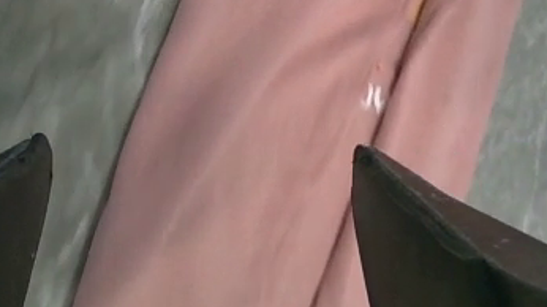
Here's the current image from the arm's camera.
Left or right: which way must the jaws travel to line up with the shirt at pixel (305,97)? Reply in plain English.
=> The lateral correction needed for the shirt at pixel (305,97) is to the right.
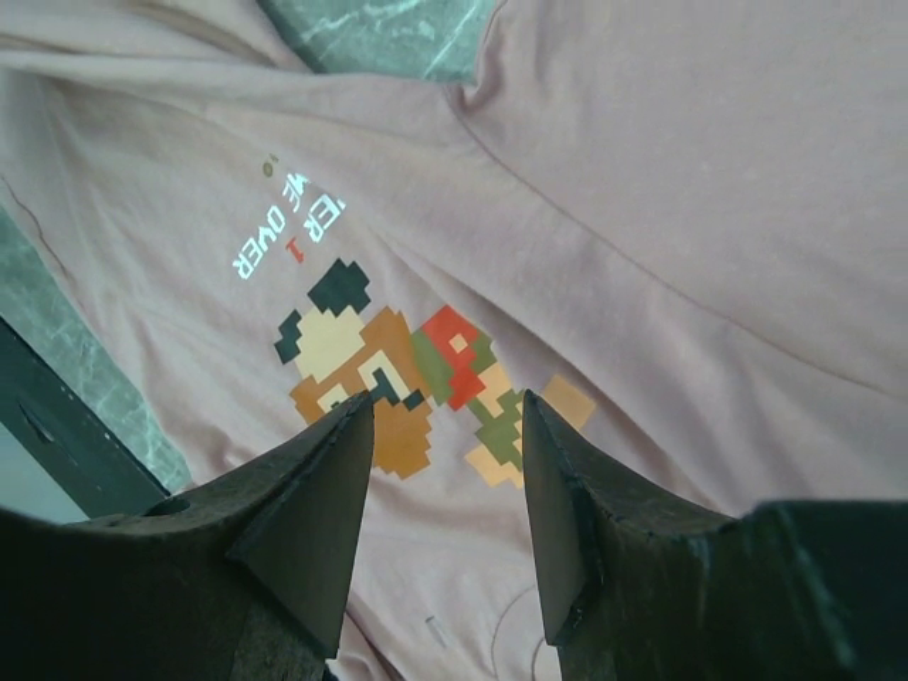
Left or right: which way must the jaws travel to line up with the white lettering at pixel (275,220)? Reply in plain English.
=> The lateral correction needed for the white lettering at pixel (275,220) is to the left.
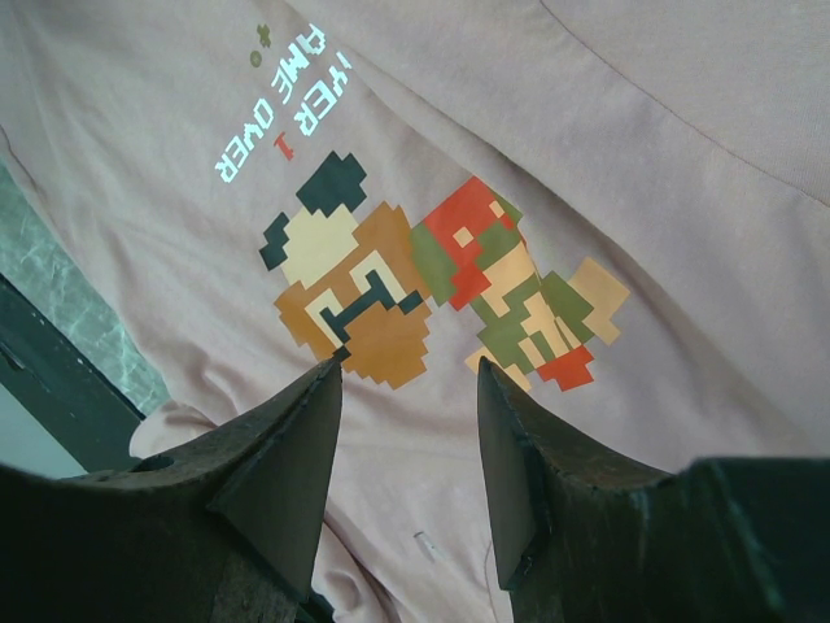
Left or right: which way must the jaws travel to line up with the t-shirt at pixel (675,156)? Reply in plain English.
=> The lateral correction needed for the t-shirt at pixel (675,156) is to the right.
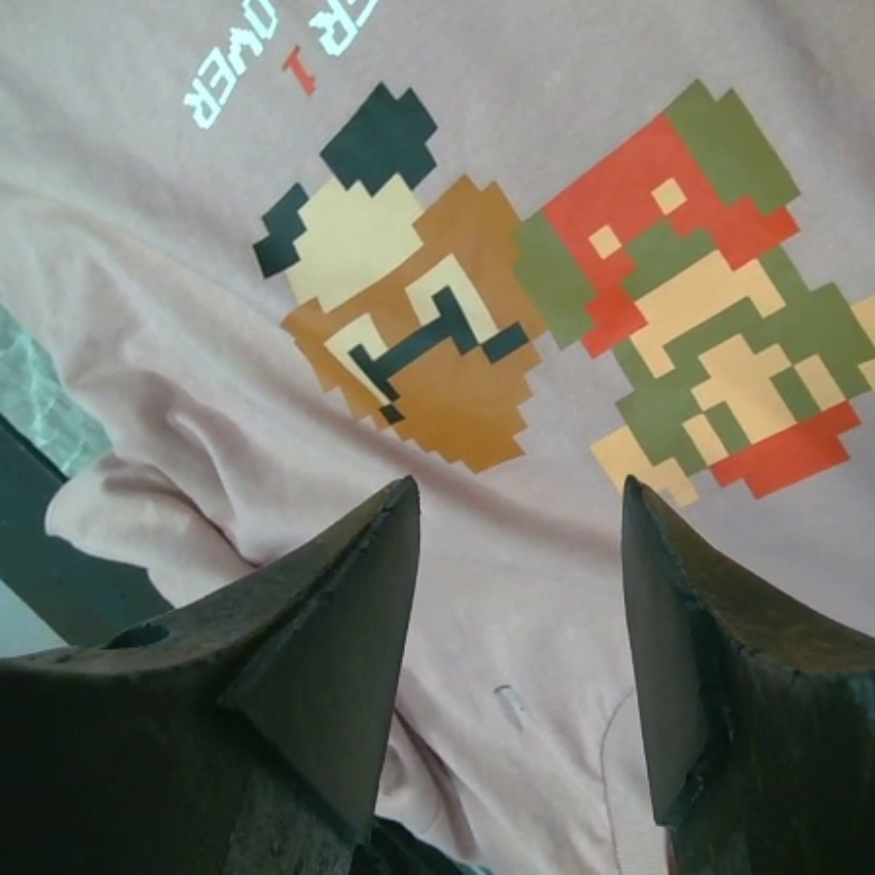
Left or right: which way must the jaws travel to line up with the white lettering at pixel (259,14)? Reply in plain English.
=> The lateral correction needed for the white lettering at pixel (259,14) is to the left.
